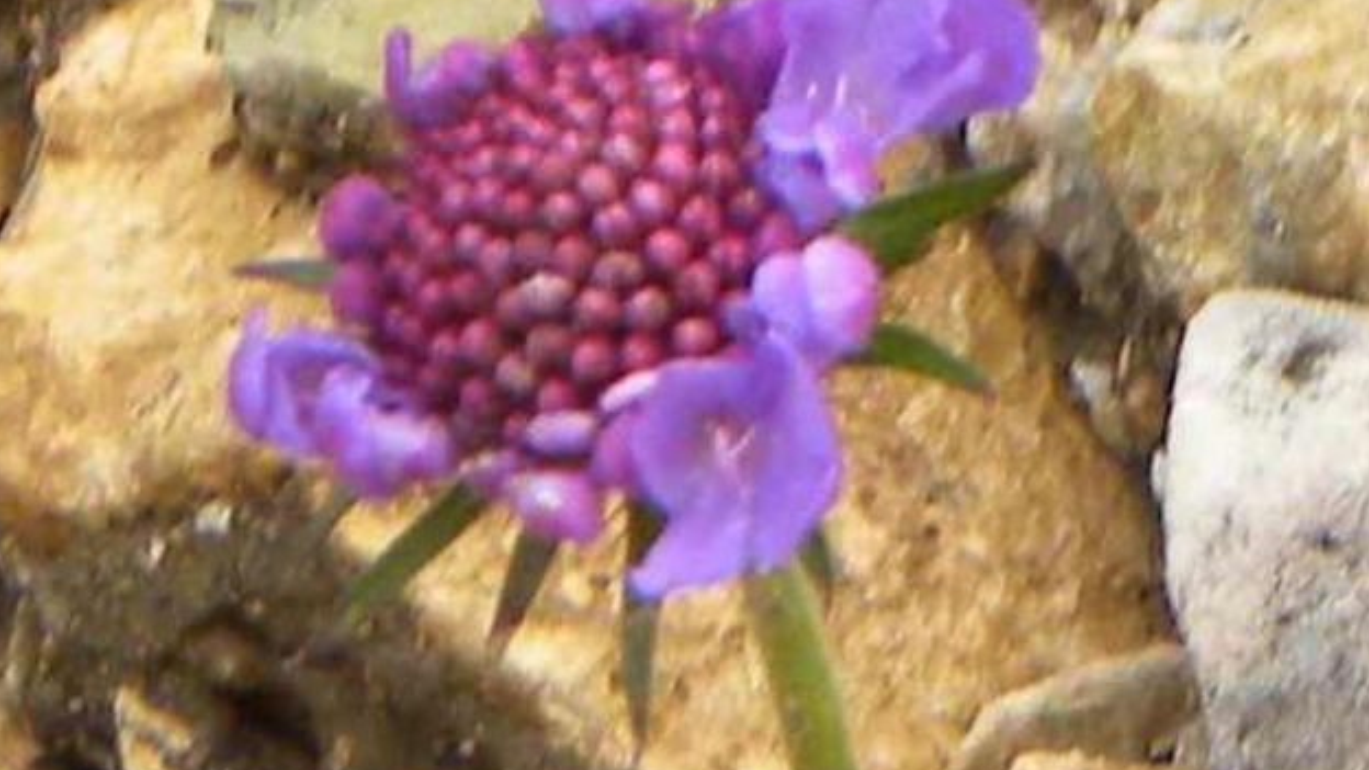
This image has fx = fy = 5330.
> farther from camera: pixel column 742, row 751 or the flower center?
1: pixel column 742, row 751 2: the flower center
1
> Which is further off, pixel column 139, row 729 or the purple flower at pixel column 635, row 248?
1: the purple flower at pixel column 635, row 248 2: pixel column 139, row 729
2
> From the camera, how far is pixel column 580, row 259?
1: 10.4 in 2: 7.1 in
2
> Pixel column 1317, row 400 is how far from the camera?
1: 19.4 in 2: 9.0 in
2
